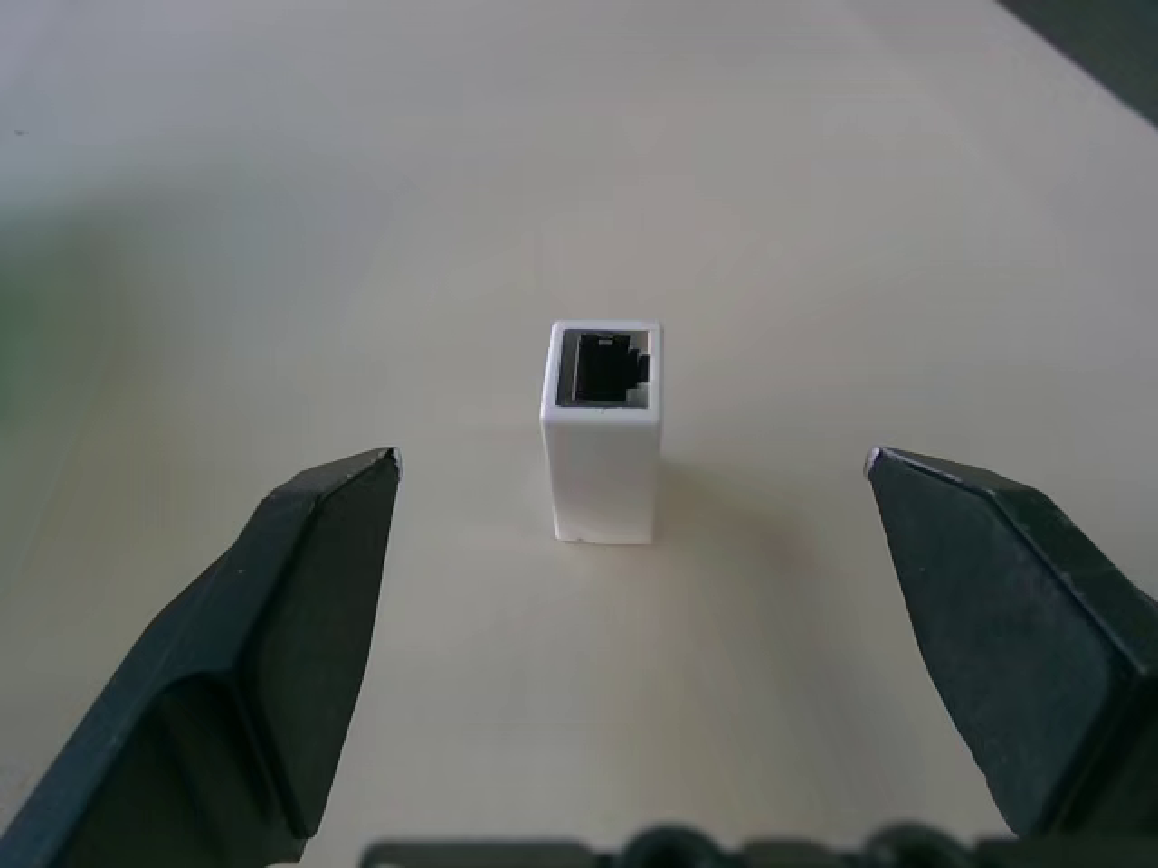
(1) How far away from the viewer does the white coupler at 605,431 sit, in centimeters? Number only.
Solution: 11.5
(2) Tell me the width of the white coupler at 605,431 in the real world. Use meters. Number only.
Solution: 0.019
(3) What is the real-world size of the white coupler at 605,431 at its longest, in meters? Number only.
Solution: 0.041
